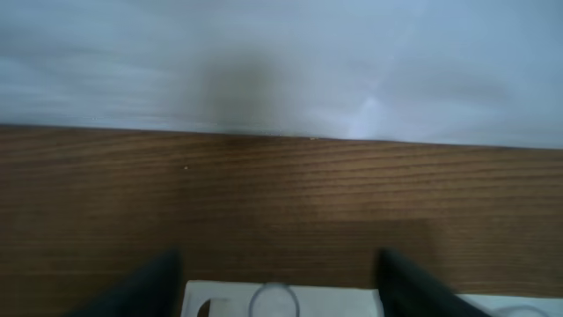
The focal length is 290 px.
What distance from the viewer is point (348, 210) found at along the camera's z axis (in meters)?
0.244

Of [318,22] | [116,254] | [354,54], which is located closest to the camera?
[318,22]

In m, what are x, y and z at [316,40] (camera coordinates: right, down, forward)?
(0.026, -0.077, 0.184)

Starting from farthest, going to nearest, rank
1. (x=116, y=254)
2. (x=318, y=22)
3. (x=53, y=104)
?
(x=53, y=104) → (x=116, y=254) → (x=318, y=22)

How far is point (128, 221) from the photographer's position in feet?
0.746

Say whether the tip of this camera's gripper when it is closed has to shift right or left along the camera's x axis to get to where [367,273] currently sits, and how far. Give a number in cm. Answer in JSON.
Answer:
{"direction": "right", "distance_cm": 7.1}

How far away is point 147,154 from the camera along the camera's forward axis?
10.12 inches

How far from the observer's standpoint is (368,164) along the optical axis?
268mm

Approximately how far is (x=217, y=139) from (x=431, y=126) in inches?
7.80

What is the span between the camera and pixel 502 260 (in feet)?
0.762

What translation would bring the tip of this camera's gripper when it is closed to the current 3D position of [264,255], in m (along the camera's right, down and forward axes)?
(-0.009, 0.039, 0.125)

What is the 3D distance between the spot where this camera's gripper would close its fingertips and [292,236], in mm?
137

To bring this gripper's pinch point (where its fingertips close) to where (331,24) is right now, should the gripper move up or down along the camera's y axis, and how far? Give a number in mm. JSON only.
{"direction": "up", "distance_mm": 118}

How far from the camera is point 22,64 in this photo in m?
0.204

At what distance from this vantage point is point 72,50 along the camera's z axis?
7.58 inches

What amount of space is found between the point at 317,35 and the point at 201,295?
195 millimetres

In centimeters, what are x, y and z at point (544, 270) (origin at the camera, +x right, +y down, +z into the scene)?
(21.9, 9.1, 23.0)

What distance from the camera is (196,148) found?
26.3cm

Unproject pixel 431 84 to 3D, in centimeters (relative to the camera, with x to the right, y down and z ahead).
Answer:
(11.9, -5.7, 21.6)

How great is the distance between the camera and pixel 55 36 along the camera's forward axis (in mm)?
184

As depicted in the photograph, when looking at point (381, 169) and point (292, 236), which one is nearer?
point (292, 236)

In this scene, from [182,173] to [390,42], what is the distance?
19.1 cm

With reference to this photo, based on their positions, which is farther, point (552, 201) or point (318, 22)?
point (552, 201)

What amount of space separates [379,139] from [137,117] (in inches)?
9.00

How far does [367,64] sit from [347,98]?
35mm

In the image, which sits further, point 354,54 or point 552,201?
point 552,201

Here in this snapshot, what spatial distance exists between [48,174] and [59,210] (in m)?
0.037
